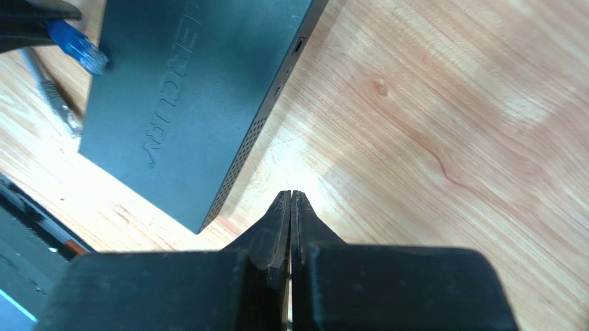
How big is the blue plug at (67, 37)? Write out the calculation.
Real size ≈ 3.9 cm
Edge pixels: (47, 21), (104, 68)
Size in the image = √((104 - 47)² + (68 - 21)²) = 74 px
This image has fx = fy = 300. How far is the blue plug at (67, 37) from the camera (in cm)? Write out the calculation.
Depth = focal length · real size / size in the image = 300 · 3.9 / 74 = 15.8 cm
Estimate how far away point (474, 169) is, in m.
0.152
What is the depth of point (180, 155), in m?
0.172
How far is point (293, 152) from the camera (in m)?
0.179
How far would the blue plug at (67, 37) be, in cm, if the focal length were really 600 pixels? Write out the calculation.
Depth = focal length · real size / size in the image = 600 · 3.9 / 74 = 31.6 cm
